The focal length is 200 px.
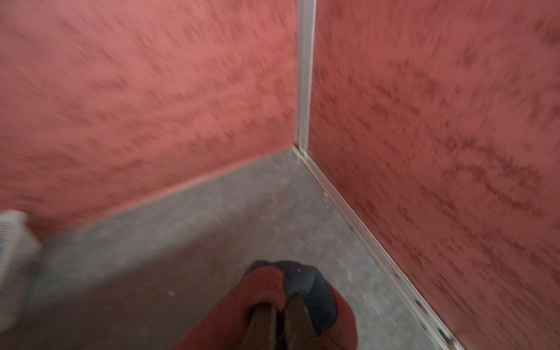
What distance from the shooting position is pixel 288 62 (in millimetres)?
547

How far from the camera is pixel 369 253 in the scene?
0.472 metres

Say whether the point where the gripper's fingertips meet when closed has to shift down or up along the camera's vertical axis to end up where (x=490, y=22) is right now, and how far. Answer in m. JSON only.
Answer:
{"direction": "up", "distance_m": 0.202}

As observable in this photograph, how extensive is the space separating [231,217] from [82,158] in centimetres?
38.5

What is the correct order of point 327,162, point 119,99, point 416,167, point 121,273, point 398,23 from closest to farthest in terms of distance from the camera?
point 398,23, point 416,167, point 119,99, point 121,273, point 327,162

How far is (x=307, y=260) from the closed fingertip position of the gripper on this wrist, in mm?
412

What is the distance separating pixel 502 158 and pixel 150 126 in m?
0.654

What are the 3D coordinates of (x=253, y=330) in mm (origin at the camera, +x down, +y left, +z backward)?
(47, 7, -61)

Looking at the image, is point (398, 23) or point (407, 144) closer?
point (398, 23)

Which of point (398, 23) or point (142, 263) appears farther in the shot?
point (142, 263)

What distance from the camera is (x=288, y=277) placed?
8.3 centimetres

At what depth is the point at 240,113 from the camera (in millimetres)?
581

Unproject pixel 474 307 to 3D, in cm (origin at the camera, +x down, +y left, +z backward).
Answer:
(22.3, -34.3, -33.9)

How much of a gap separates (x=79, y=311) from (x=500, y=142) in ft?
2.616

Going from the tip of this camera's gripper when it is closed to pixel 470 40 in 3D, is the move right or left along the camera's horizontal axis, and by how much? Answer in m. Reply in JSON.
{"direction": "right", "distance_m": 0.232}

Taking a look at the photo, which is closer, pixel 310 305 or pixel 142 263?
pixel 310 305

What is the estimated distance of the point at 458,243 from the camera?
0.327 m

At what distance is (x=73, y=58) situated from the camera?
36.1 centimetres

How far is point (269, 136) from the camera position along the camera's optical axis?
0.684 metres

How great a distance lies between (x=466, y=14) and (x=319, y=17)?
30.9 cm

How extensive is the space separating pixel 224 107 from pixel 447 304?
2.158 feet

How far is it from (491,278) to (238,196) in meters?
0.542

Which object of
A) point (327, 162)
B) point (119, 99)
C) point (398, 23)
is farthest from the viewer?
point (327, 162)

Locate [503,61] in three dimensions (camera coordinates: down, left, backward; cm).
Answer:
(-11.0, -24.8, -21.3)

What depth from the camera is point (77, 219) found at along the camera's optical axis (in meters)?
0.574

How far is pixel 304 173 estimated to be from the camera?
2.113ft

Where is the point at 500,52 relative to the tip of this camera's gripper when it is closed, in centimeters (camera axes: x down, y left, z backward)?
(-17.0, -24.6, -11.9)
